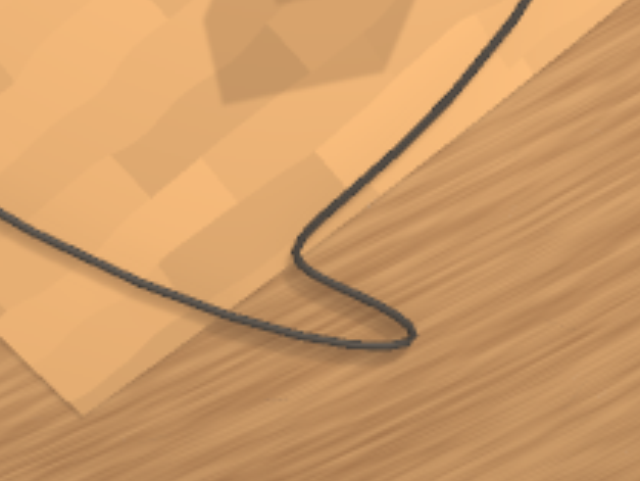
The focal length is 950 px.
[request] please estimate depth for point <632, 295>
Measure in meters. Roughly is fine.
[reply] 0.44m
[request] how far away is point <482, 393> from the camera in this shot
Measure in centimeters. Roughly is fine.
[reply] 46cm
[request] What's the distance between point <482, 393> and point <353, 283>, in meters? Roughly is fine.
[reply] 0.09m
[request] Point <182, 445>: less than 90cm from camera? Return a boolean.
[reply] true
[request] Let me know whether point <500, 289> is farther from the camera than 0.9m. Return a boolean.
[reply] false
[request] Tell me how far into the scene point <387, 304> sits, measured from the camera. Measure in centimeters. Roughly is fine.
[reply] 43cm
